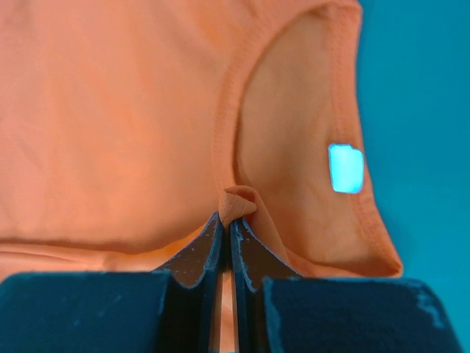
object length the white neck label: 0.027 metres
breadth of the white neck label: 0.018 metres
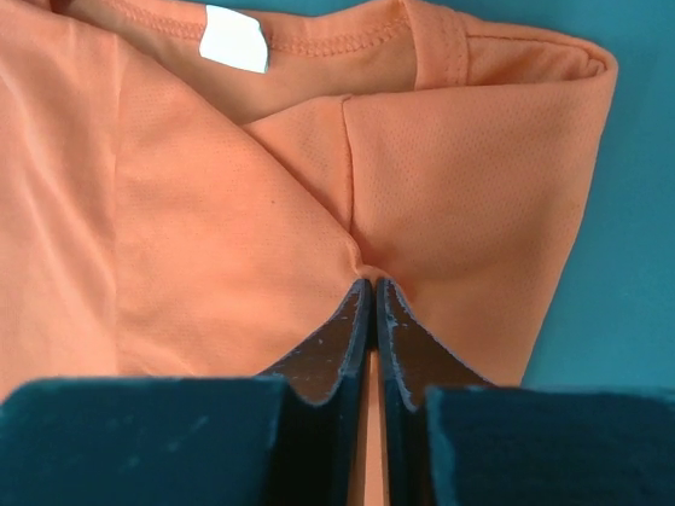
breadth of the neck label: 0.017 metres
